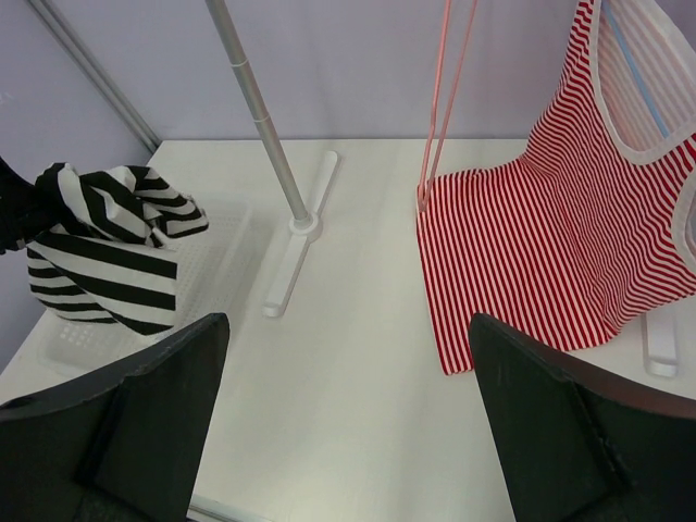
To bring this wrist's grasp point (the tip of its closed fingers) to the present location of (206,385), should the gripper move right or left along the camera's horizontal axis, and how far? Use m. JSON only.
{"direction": "left", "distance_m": 0.042}

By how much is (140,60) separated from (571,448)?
40.57 inches

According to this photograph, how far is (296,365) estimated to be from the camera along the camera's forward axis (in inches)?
25.32

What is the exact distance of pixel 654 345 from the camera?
521mm

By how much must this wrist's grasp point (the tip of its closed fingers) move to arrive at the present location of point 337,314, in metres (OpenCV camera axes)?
(-0.021, 0.058, 0.525)

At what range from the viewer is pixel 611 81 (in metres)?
0.437

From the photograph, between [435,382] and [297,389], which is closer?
[435,382]

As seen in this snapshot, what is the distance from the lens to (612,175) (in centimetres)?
45.9

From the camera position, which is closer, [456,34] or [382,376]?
[382,376]

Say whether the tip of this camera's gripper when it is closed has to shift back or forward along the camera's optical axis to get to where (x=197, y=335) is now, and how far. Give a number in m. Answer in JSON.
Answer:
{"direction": "back", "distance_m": 0.029}

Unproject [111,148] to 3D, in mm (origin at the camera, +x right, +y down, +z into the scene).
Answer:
(-566, -275, 991)

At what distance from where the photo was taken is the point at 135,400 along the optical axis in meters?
0.086

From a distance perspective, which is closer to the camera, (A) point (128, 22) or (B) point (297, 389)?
(B) point (297, 389)

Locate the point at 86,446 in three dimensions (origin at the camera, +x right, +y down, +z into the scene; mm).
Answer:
(-45, 30, 70)

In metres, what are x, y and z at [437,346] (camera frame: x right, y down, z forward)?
(0.121, 0.114, 0.602)

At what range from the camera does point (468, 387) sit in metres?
0.566

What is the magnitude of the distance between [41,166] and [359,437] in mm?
819

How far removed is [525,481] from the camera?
10.3 cm

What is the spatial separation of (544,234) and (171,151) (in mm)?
865

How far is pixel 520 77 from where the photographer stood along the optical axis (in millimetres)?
690

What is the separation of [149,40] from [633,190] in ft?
2.847

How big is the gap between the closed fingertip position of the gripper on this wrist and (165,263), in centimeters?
39.3

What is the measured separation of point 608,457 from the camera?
7.0 cm

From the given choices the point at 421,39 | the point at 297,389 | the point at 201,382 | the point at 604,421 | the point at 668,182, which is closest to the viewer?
the point at 604,421

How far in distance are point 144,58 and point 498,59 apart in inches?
27.33

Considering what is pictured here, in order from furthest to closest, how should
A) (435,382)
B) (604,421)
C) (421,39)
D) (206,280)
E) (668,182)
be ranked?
(206,280) → (421,39) → (435,382) → (668,182) → (604,421)

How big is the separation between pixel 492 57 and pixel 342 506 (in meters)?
0.691
